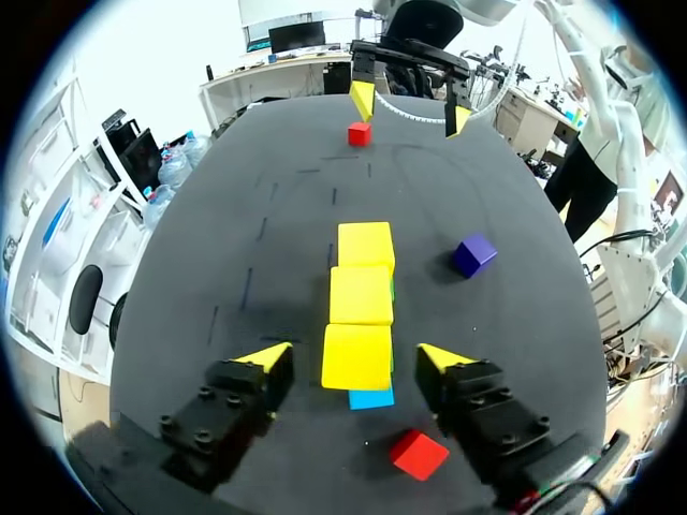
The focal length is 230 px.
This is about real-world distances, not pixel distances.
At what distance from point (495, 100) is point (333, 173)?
0.961 feet

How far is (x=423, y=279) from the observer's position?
216 millimetres

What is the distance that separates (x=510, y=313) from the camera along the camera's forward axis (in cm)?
19.2

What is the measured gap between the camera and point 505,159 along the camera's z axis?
1.143 feet

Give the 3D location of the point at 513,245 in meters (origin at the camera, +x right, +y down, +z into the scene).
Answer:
(0.205, -0.022, 0.237)

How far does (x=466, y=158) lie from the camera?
0.335 m

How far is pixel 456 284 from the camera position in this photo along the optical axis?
0.212 meters

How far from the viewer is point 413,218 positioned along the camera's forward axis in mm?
258

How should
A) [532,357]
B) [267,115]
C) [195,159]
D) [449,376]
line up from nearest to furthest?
1. [449,376]
2. [532,357]
3. [267,115]
4. [195,159]

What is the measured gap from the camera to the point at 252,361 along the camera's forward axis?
3.26 inches

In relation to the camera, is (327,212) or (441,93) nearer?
(327,212)

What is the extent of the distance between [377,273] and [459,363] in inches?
2.41

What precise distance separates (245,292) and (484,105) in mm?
2693

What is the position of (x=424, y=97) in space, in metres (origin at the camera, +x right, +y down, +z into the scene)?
(0.413, -0.966, 1.014)

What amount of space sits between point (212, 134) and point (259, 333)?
115.63 inches

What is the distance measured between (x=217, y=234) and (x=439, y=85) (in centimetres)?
187.1

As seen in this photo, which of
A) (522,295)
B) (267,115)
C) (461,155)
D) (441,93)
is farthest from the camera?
(441,93)

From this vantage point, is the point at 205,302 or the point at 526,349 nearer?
the point at 526,349

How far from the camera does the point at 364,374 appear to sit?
91mm

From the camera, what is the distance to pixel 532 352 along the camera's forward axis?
16.7cm

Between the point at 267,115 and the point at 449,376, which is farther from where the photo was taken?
the point at 267,115

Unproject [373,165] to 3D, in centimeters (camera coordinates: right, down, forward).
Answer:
(2.8, -14.4, 31.4)

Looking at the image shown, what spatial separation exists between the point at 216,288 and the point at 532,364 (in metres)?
0.348
